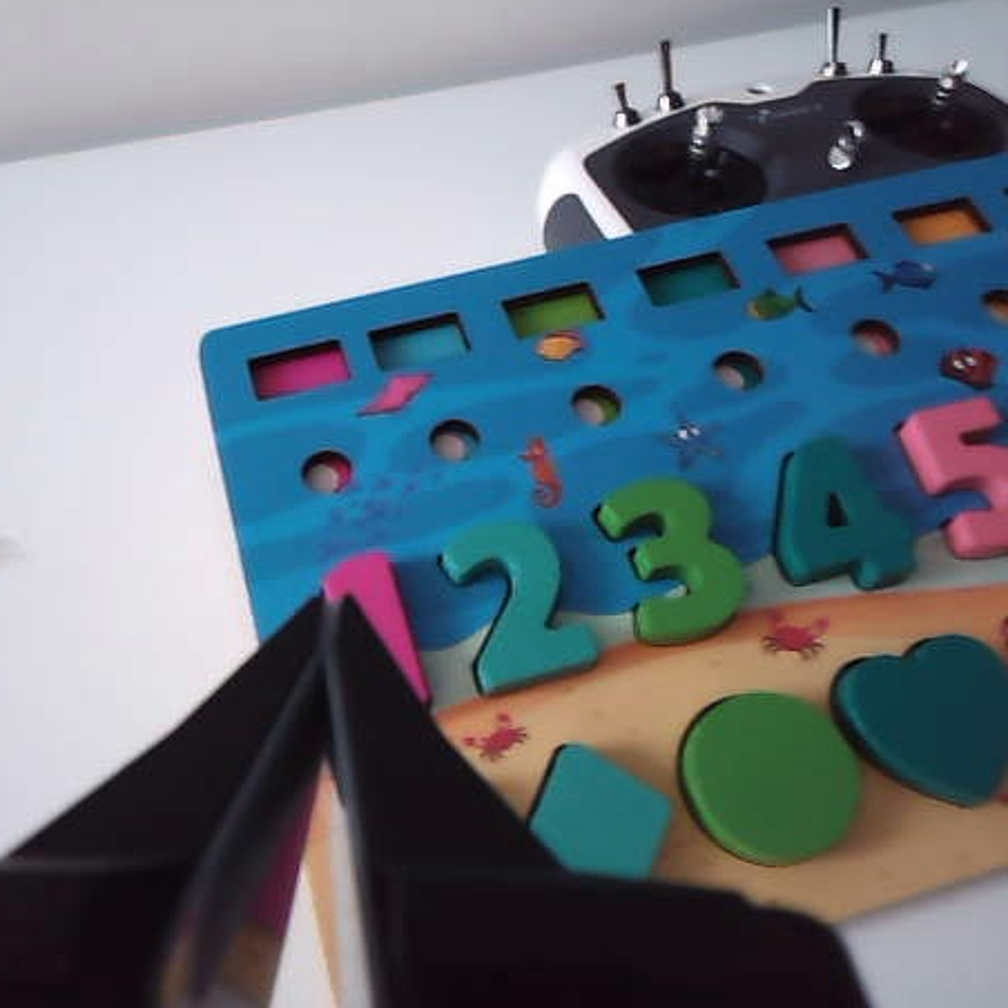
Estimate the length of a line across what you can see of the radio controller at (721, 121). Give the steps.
Physical span ~ 16.0 cm
Opposite edges: (554, 158), (964, 70)
Apparent span = sqrt((964 - 554)**2 + (158 - 70)**2) = 419 px
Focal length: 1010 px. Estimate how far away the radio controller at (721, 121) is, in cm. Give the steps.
Depth = focal length * physical span / apparent span = 1010 * 16.0 / 419 = 38.6 cm
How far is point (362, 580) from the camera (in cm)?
24.9
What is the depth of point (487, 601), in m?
0.253
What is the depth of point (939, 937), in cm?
21.8
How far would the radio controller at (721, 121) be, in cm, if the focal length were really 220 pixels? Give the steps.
Depth = focal length * physical span / apparent span = 220 * 16.0 / 419 = 8.4 cm
